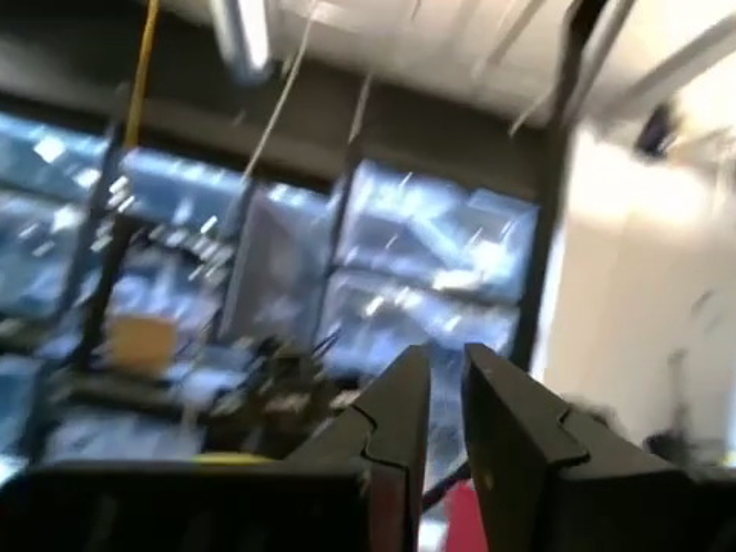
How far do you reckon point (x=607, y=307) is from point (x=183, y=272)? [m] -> I get 2.3 m.
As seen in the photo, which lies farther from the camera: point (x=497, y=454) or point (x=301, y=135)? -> That's point (x=301, y=135).
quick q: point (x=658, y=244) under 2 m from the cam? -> No.
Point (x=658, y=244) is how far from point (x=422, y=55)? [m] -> 1.6 m
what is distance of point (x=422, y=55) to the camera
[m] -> The camera is 2.7 m from point (x=422, y=55).
